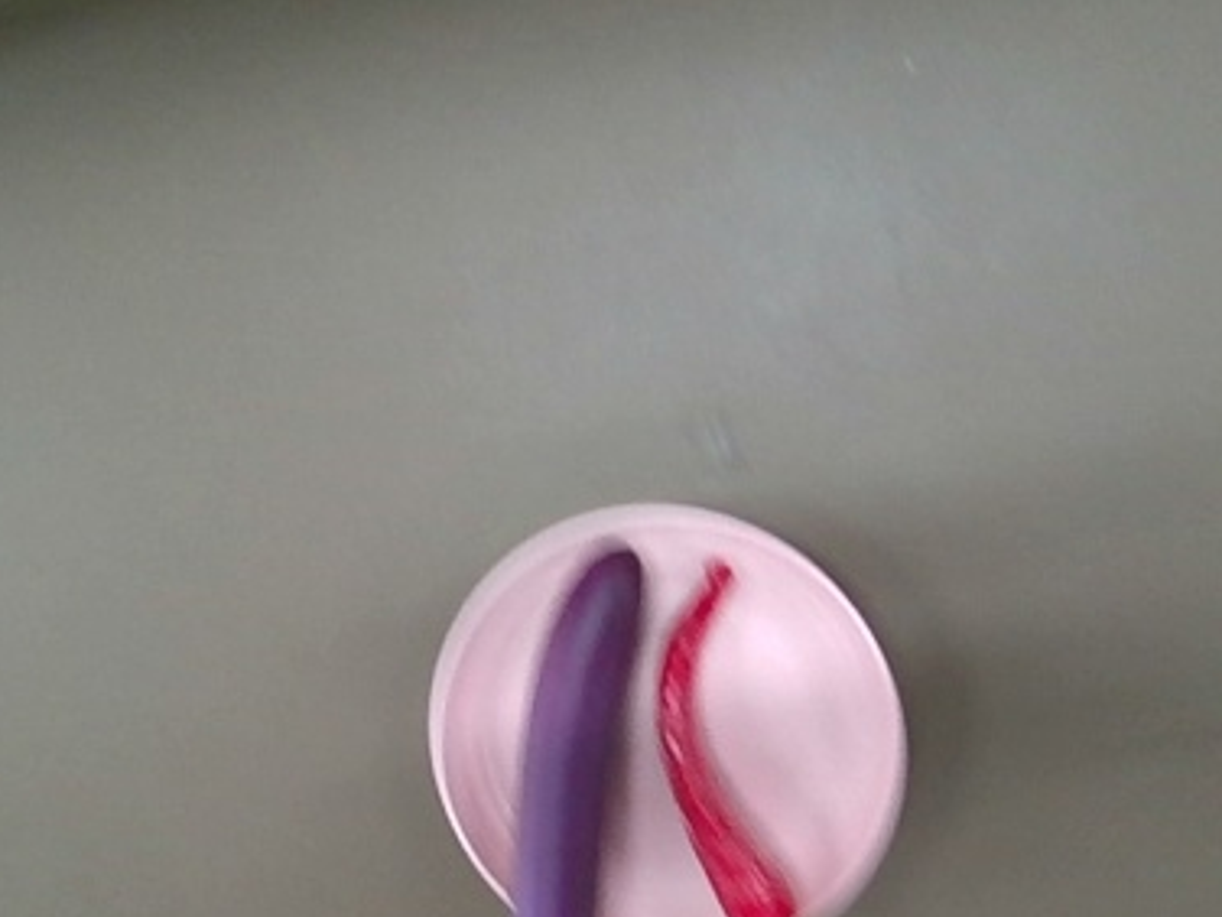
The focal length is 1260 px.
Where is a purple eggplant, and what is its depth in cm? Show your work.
Pixel: (589, 651)
Endpoints: (519, 842), (600, 851)
Apparent span = sqrt((600 - 519)^2 + (851 - 842)^2) = 81 px
Physical span ≈ 3.4 cm
Distance = focal length * physical span / apparent span = 1260 * 3.4 / 81 = 52.9 cm
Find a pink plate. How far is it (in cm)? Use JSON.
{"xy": [801, 694], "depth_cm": 53.4}
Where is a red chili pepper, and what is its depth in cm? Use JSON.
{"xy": [755, 902], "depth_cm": 51.8}
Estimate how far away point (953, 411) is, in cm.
51.8
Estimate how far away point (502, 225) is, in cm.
53.6
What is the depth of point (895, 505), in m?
0.526
